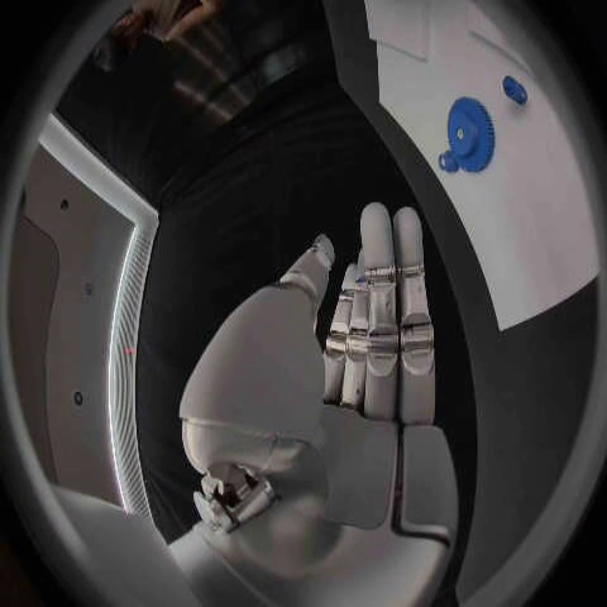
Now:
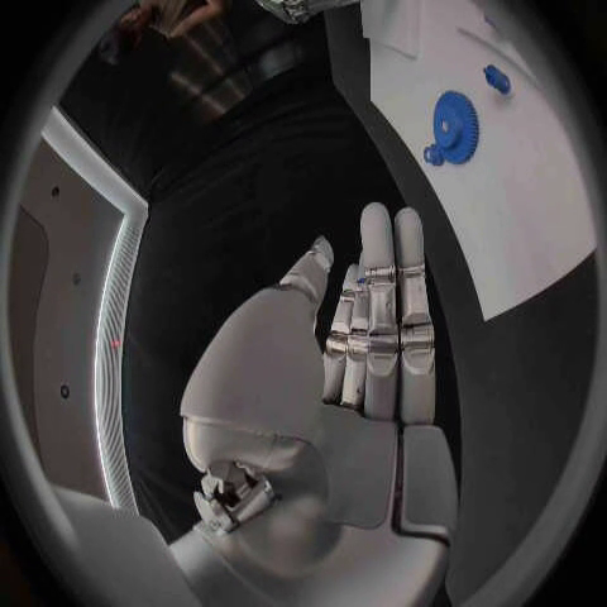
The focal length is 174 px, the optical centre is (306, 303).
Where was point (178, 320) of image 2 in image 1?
[191, 327]
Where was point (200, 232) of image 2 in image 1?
[210, 239]
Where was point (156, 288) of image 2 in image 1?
[168, 296]
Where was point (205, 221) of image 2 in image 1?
[215, 229]
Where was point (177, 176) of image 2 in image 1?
[186, 184]
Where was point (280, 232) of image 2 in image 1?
[290, 237]
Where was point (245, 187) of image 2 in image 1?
[254, 193]
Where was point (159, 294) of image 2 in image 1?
[171, 301]
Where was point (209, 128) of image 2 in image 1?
[215, 135]
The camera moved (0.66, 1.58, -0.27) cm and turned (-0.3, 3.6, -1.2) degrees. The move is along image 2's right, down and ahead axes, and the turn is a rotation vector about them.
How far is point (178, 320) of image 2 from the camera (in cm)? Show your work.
Match in image 1: (191, 327)
Lens distortion: too large to triangulate
Depth by eye: about 82.1 cm
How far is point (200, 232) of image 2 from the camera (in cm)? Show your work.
Match in image 1: (210, 239)
Lens distortion: too large to triangulate
Depth by eye: about 92.1 cm
